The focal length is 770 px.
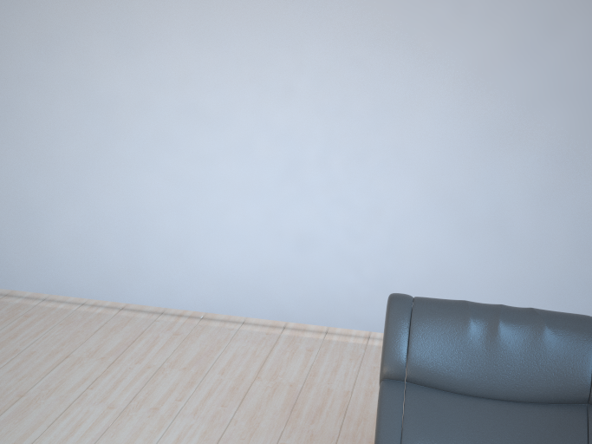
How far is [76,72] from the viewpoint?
4.34 metres

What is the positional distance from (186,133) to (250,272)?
0.86m

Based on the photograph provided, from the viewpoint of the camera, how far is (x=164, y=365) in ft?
13.1

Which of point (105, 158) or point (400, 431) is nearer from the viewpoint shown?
point (400, 431)

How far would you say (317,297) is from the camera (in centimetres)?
439

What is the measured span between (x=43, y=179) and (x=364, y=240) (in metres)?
1.89

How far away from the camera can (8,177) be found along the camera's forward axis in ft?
15.1

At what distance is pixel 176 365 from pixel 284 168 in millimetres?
1195

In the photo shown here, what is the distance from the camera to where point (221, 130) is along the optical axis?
167 inches

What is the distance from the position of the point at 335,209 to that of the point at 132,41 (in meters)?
1.41

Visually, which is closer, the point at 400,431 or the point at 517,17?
the point at 400,431

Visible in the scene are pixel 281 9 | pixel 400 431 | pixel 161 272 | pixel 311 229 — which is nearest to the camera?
pixel 400 431

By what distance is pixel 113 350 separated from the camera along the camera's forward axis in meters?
4.15

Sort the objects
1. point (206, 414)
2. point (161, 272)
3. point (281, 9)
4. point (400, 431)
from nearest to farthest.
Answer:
point (400, 431), point (206, 414), point (281, 9), point (161, 272)

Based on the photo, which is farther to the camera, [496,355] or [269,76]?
[269,76]

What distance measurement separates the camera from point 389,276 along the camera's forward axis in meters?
4.26

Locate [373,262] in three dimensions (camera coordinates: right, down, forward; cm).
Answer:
(43, 22, 426)

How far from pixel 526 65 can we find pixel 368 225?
117 cm

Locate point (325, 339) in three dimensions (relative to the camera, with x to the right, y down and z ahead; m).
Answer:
(0.17, 0.67, 4.36)

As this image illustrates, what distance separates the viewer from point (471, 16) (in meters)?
3.80

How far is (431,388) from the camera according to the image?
7.77 ft

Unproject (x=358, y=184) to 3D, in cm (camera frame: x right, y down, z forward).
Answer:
(34, -20, 416)

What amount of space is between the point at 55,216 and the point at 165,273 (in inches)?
28.5
